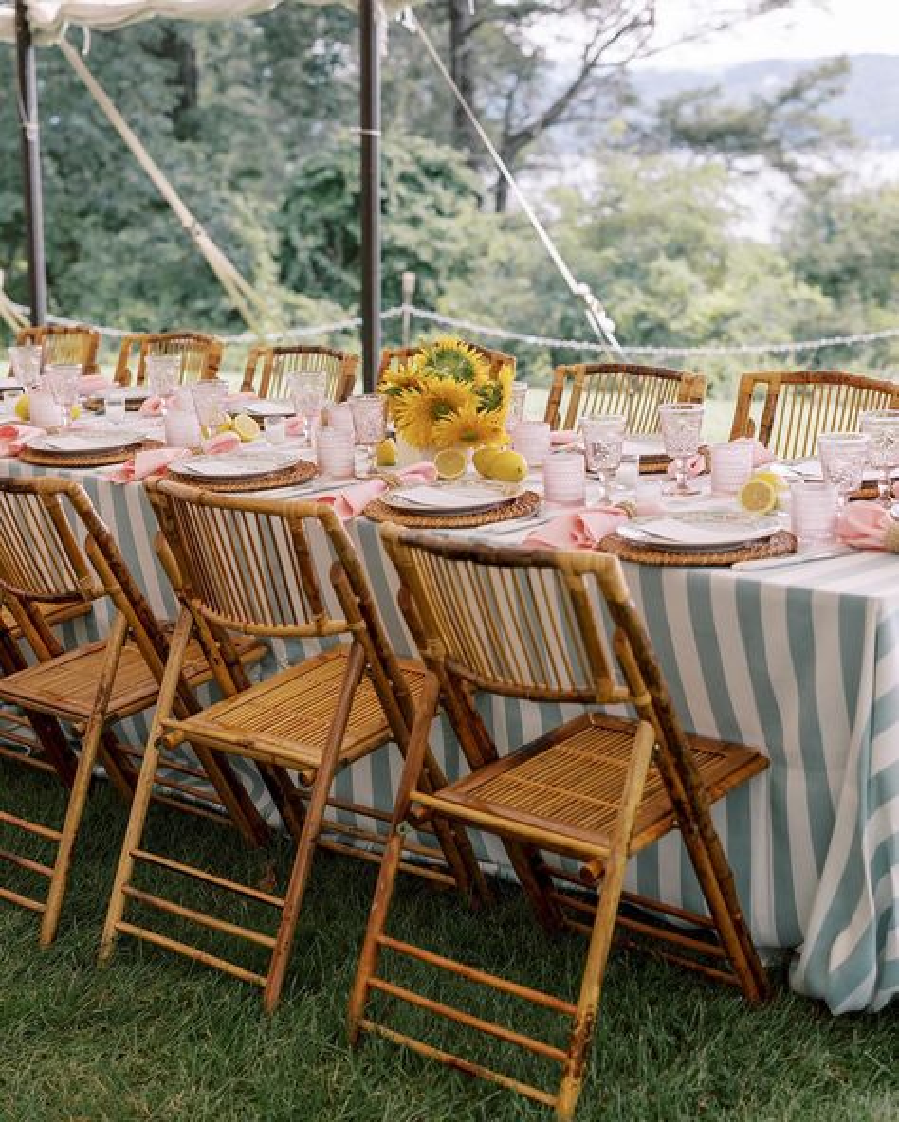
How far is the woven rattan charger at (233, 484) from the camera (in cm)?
327.1
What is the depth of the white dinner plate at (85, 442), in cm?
370.3
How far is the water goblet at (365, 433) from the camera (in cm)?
343.8
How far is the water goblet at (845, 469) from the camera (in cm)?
271.1
